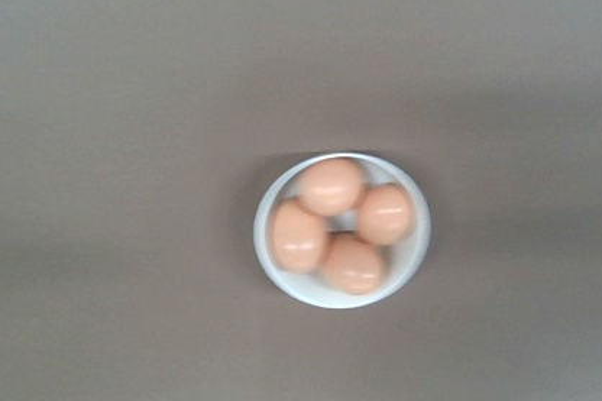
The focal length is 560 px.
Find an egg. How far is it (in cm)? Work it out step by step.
Pixel: (298, 235)
Edge pixels: (287, 269), (306, 211)
Apparent size = sqrt((306 - 287)^2 + (269 - 211)^2) = 61 px
Physical size: about 4.2 cm
Distance = focal length * physical size / apparent size = 560 * 4.2 / 61 = 38.6 cm
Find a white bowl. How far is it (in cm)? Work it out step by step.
Pixel: (308, 288)
Edge pixels: (253, 230), (429, 230)
Apparent size = 429 - 253 = 176 px
Physical size: about 12.4 cm
Distance = focal length * physical size / apparent size = 560 * 12.4 / 176 = 39.5 cm
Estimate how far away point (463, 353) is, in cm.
49.9
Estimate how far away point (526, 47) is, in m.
0.39
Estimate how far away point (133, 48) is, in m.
0.38
